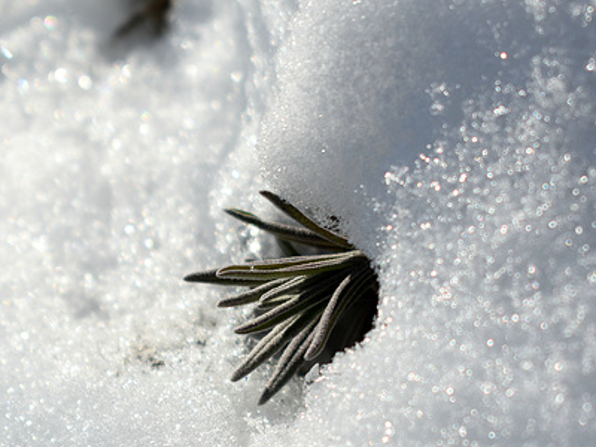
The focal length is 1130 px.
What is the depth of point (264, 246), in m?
0.26
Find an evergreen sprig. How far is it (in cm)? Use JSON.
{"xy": [298, 295], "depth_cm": 23.5}
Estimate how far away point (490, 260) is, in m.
0.21
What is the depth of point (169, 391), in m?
0.24
